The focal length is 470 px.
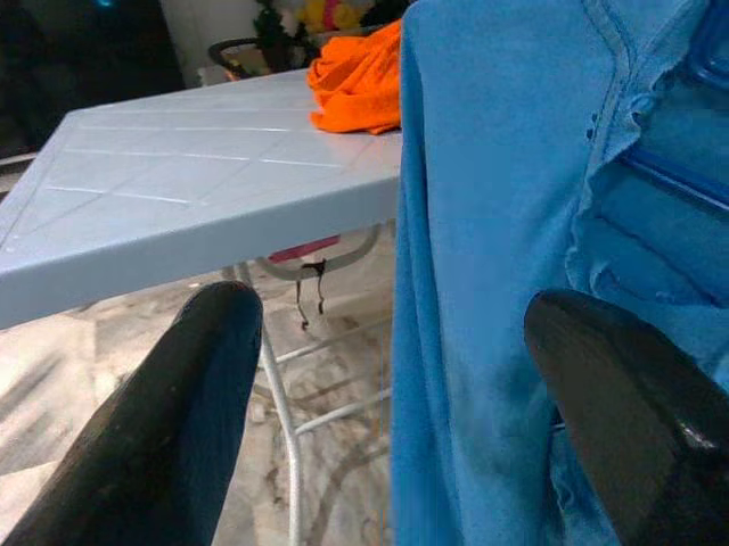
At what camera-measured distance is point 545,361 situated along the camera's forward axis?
0.10 m

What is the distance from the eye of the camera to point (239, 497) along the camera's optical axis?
0.95 m

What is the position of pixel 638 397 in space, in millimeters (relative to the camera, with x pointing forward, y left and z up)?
(67, -39, -18)

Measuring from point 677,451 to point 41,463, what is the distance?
134.4 cm

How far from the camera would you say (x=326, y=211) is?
1.279ft

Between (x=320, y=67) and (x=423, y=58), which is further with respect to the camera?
(x=320, y=67)

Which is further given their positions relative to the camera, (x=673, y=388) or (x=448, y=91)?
(x=448, y=91)

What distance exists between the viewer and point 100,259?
337 millimetres

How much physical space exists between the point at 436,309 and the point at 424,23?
0.574 feet

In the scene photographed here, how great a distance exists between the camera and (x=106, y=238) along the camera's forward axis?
350 millimetres

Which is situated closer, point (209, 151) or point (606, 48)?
point (606, 48)

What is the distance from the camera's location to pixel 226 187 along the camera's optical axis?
42.6 cm

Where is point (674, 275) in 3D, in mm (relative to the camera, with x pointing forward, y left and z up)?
(192, -127, -2)

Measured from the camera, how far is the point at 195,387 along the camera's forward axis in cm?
6.6

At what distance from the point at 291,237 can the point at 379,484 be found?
2.404ft

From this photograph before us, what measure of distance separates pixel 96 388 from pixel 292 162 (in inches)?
43.73

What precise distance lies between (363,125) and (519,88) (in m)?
0.32

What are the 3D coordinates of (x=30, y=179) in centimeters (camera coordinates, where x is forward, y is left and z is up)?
(51.8, 37.7, 10.2)

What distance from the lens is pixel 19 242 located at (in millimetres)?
360

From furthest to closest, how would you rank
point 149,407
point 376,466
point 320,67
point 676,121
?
point 376,466 > point 320,67 > point 676,121 > point 149,407

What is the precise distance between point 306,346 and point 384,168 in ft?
3.01

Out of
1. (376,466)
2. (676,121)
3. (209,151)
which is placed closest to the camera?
(676,121)

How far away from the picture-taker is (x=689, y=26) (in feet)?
0.54
